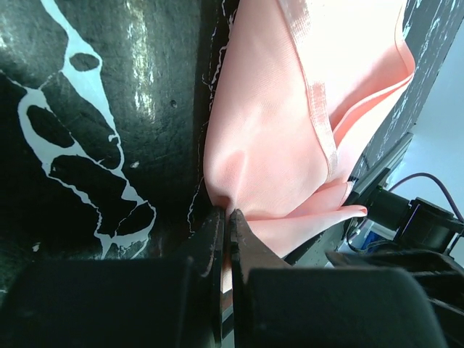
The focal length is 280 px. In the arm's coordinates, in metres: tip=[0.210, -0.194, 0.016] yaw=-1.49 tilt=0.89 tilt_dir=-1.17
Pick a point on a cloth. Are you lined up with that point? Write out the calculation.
Cloth: pixel (316, 70)
Going straight down, the gripper lands at: (229, 213)
Gap right in the picture: about 0.066 m
Gap up in the picture: about 0.061 m
Picture right, in the arm's axes = (cos(yaw), sin(yaw)) = (cos(-1.49), sin(-1.49)) = (0.081, -0.997)
Picture up, in the arm's axes = (-sin(yaw), cos(yaw)) = (0.997, 0.081)
Move = gap right * picture right + gap up * picture up = 0.066 * (0.081, -0.997) + 0.061 * (0.997, 0.081) = (0.066, -0.061) m
Target = tip + move = (0.210, -0.194) + (0.066, -0.061) = (0.276, -0.255) m
Distance to move = sqrt(0.066^2 + (-0.061)^2) = 0.090 m
Lined up (within 0.02 m)? 0.090 >= 0.02, so no
